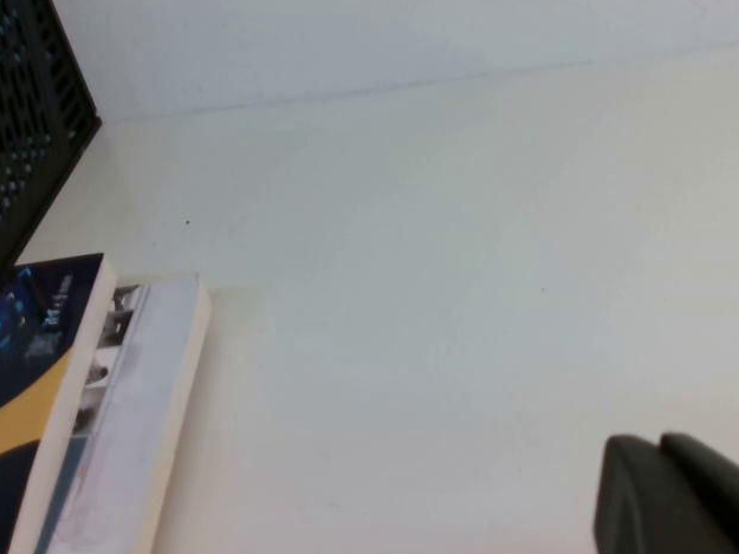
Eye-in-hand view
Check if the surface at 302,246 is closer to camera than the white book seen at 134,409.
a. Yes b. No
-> b.
